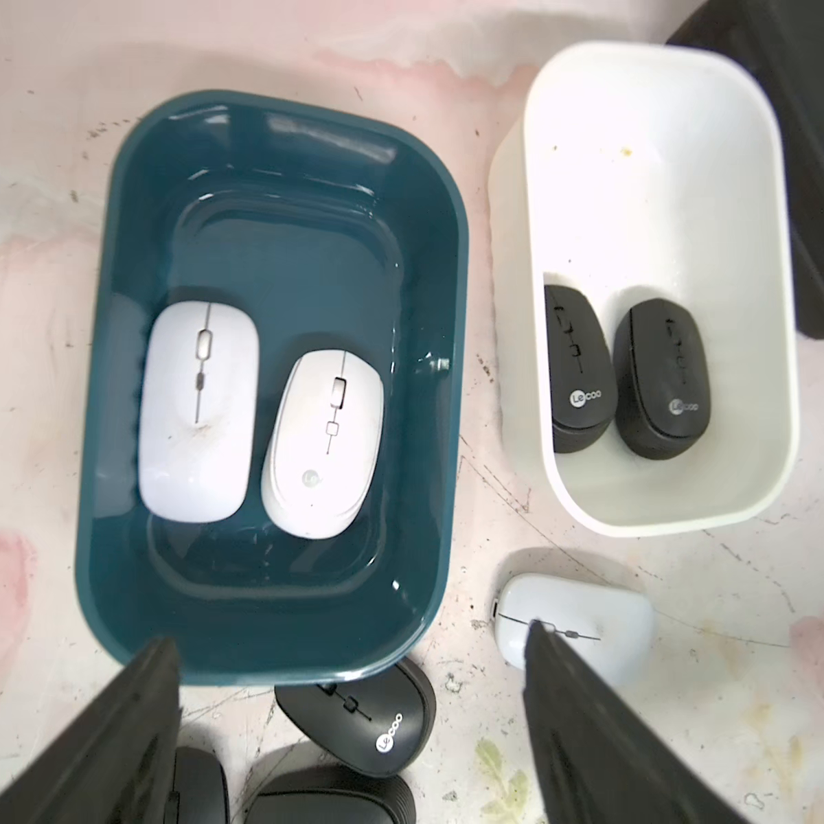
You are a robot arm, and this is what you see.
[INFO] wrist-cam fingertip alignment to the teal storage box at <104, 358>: left: 10.6 centimeters, up: 1.5 centimeters
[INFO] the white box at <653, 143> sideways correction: right: 20.3 centimeters
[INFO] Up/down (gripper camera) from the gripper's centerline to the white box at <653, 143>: up
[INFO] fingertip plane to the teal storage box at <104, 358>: 12.1 centimeters
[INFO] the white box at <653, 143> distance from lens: 31.2 centimeters
